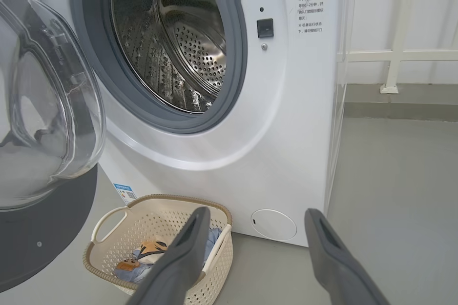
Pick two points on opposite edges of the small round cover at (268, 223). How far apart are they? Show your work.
Physical size ~ 10.4 cm
Opposite edges: (250, 219), (297, 230)
Size in pixels = sqrt((297 - 250)**2 + (230 - 219)**2) = 48 px
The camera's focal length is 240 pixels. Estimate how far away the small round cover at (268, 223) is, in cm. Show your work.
Depth = focal length * physical size / size in pixels = 240 * 10.4 / 48 = 52.0 cm
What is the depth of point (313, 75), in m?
0.309
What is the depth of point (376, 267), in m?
0.498
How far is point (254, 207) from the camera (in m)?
0.512
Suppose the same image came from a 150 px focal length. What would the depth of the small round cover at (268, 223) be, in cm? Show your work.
Depth = focal length * physical size / size in pixels = 150 * 10.4 / 48 = 32.5 cm
